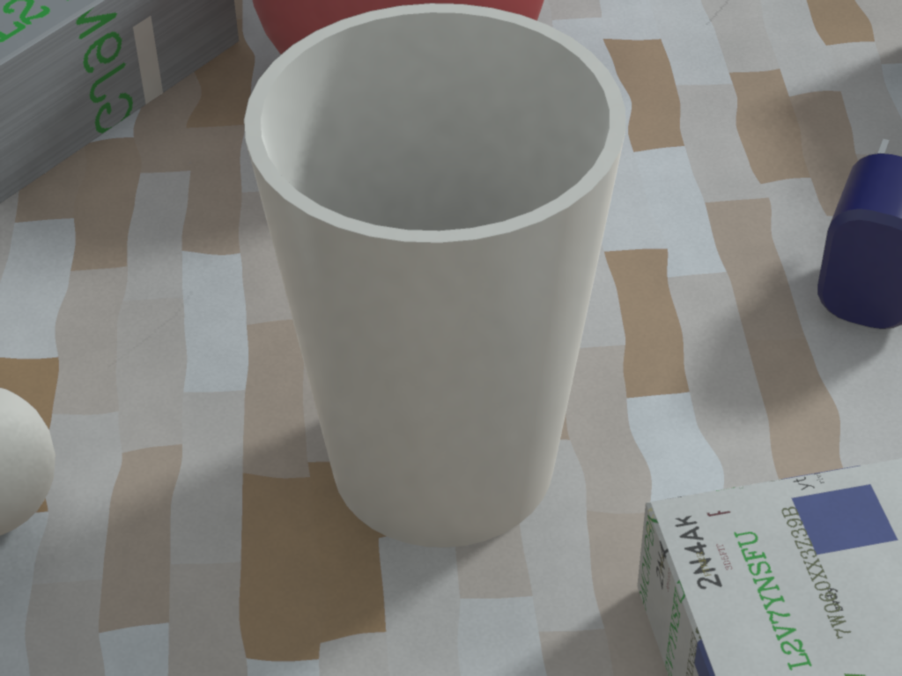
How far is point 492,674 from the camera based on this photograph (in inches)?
14.41

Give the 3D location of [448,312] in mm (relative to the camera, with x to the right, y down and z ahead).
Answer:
(0, -5, 327)

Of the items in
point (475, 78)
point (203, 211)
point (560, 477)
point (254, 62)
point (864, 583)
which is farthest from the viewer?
point (254, 62)

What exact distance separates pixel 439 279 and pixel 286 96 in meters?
0.056

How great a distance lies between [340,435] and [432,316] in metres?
0.054

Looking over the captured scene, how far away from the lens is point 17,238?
461mm

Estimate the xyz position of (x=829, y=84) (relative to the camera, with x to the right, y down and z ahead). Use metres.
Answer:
(0.105, -0.070, 0.501)

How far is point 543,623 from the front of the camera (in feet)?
1.229

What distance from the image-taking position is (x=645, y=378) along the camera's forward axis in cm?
42.3

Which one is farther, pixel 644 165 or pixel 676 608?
pixel 644 165

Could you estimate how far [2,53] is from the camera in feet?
1.472

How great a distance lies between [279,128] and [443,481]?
0.079m

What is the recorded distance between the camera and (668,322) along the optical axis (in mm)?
436

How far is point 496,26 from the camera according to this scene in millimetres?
359

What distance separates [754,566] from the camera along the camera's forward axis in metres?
0.348

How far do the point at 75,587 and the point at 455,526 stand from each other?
8.1 centimetres

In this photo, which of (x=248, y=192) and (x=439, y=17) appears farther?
(x=248, y=192)
